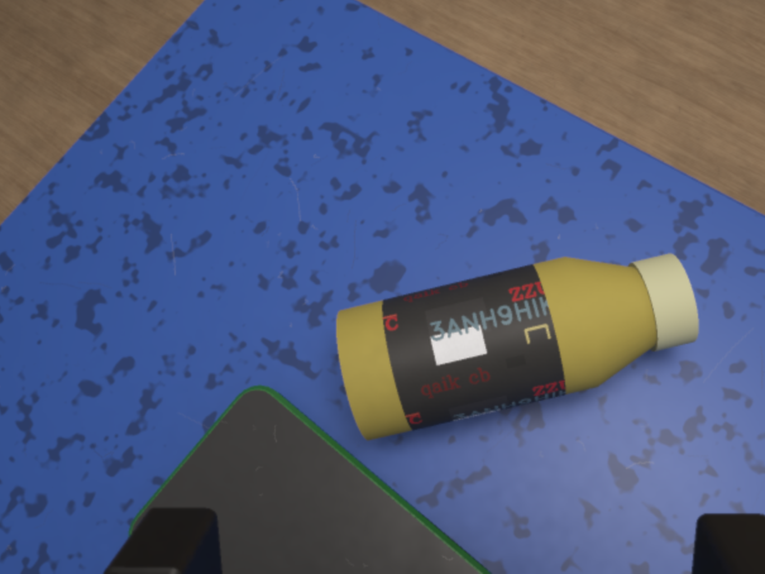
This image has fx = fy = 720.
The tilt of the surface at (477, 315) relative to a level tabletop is 10 deg.
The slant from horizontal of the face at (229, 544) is 0 deg.
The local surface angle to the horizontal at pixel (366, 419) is 54 deg.
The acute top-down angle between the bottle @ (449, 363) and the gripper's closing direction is 13 deg.
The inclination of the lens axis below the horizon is 69 deg.
